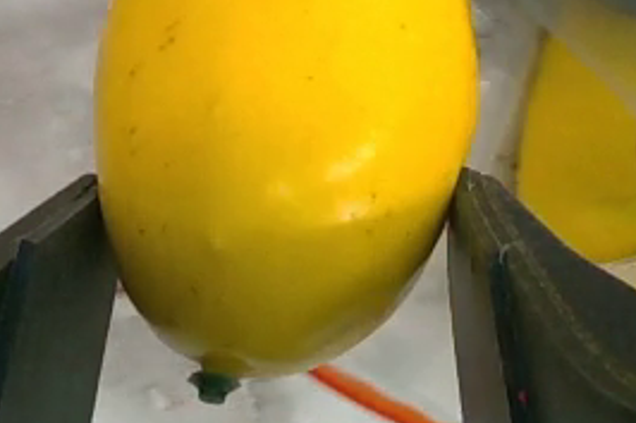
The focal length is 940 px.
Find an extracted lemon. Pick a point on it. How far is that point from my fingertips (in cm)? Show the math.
Where the fingertips would meet: pixel (281, 196), depth ≈ 14.9 cm
Extracted lemon: pixel (283, 44), depth ≈ 11.7 cm
Forward = object depth - fingertip depth = 11.7 - 14.9 = -3.2 cm
Right of the fingertips ≈ 0.2 cm
Down from the fingertips ≈ -2.3 cm
Distance = sqrt(forward^2 + right^2 + down^2) = sqrt((-3.2)^2 + 0.2^2 + (-2.3)^2) = 3.9 cm
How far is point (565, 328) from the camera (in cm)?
8.4
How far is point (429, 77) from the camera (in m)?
0.126
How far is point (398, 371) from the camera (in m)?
0.297
